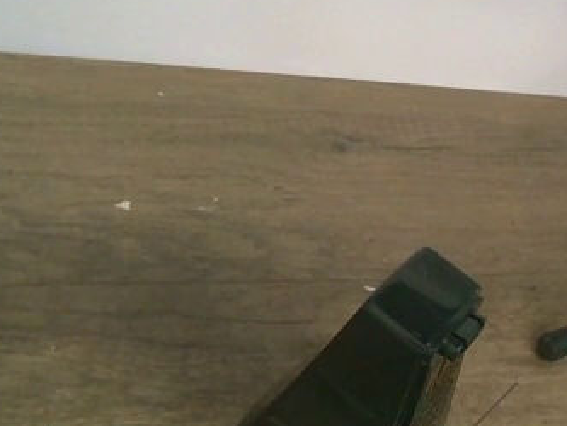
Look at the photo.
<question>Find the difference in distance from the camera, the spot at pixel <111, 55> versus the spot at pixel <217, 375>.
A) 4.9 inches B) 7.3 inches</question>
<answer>B)</answer>
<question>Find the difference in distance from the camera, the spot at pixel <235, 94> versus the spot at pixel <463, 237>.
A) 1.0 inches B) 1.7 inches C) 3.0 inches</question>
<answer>C)</answer>
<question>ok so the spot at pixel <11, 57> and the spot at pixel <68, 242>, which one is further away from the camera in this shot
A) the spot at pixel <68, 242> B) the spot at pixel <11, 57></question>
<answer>B)</answer>
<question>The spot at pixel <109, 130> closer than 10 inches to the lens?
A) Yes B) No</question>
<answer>B)</answer>
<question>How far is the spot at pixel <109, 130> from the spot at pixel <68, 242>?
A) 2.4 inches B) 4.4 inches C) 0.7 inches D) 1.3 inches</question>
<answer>B)</answer>
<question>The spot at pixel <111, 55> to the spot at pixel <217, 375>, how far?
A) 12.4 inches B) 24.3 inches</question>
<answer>A)</answer>
